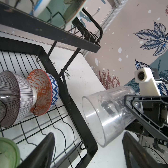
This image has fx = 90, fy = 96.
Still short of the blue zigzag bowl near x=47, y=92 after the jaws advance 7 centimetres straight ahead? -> yep
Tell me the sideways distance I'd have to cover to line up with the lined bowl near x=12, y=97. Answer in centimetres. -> 18.6 centimetres left
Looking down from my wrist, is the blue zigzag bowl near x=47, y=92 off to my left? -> yep
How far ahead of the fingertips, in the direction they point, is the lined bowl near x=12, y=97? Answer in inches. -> 5.3 inches
